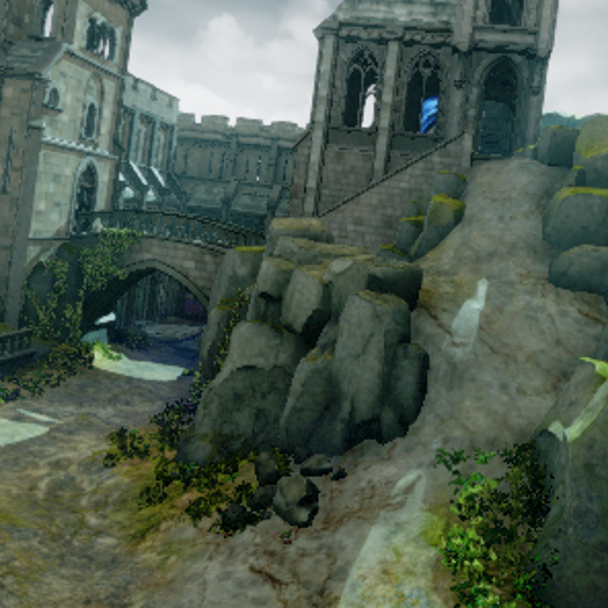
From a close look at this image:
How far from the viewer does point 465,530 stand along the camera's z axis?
14.8 metres

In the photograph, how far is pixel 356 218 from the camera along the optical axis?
3100 cm

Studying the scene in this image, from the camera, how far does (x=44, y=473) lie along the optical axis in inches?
824

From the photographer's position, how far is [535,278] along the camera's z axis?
21.9 m

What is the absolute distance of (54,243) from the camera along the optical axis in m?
32.5

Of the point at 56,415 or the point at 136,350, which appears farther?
the point at 136,350

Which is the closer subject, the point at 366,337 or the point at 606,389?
the point at 606,389

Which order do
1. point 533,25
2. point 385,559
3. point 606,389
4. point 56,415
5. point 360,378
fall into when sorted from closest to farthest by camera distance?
point 606,389 → point 385,559 → point 360,378 → point 56,415 → point 533,25

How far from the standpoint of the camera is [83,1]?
102ft

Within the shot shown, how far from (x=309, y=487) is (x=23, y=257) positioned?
19804 millimetres

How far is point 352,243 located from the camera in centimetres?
3116

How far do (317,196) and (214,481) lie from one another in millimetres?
18035

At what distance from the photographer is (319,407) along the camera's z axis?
18.8 metres

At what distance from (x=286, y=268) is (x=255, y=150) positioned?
3430 centimetres

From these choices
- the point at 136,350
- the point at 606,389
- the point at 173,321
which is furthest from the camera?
the point at 173,321

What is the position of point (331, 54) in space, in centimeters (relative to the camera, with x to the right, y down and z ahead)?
(143, -1291, 3224)

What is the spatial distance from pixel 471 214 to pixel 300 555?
49.9 feet

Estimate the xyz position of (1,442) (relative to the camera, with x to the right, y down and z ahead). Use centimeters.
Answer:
(-981, 430, 2261)

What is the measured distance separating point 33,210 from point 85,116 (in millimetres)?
6242

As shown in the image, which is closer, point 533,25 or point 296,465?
point 296,465

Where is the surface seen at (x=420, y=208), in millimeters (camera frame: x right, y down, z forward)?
(5219, -4408, 28926)

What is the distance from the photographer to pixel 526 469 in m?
15.8

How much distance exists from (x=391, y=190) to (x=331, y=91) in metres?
6.53
